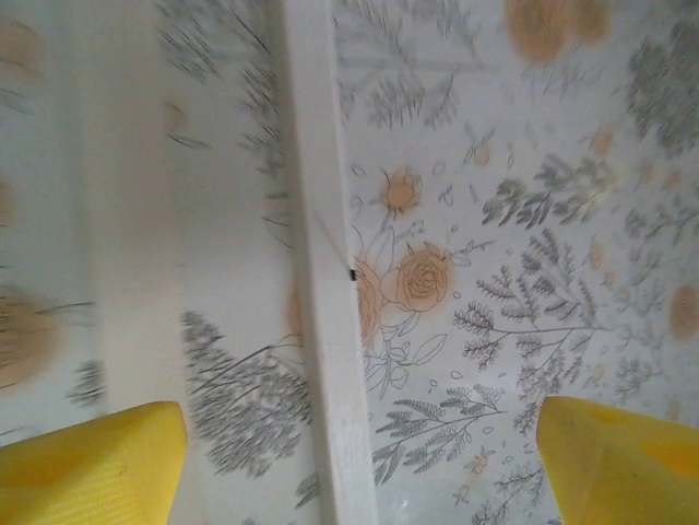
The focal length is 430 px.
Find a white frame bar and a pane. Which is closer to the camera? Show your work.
White frame bar: pixel (122, 144), depth ≈ 12.9 cm
Pane: pixel (246, 372), depth ≈ 15.0 cm
Compare the depths: 12.9 < 15.0
Closer: white frame bar
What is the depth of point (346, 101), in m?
0.162
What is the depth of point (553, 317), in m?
0.224
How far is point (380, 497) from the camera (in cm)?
17.9
